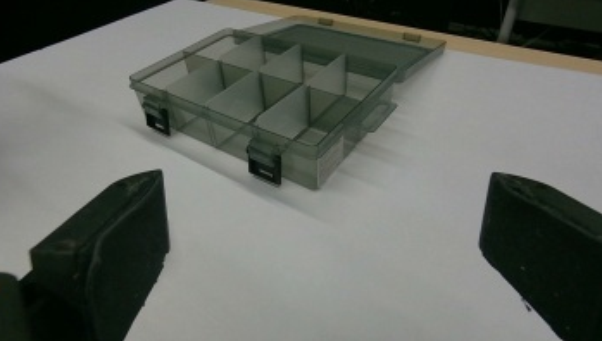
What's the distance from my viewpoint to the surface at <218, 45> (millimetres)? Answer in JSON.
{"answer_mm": 392}
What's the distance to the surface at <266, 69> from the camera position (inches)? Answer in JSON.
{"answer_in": 12.7}
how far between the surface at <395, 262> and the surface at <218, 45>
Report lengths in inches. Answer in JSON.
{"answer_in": 11.4}
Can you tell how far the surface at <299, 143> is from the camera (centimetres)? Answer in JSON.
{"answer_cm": 23.9}
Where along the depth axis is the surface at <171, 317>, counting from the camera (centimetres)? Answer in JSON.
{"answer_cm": 19.8}
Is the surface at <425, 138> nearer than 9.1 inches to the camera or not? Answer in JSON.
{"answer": false}
